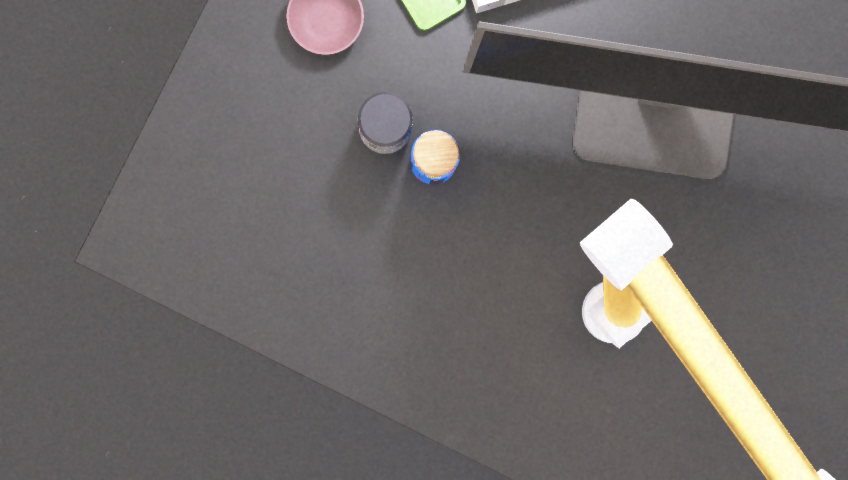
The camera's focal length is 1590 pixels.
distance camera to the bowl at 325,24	2.24 m
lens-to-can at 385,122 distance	2.13 m
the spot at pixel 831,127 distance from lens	2.13 m
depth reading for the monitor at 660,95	2.08 m
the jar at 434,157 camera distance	2.11 m
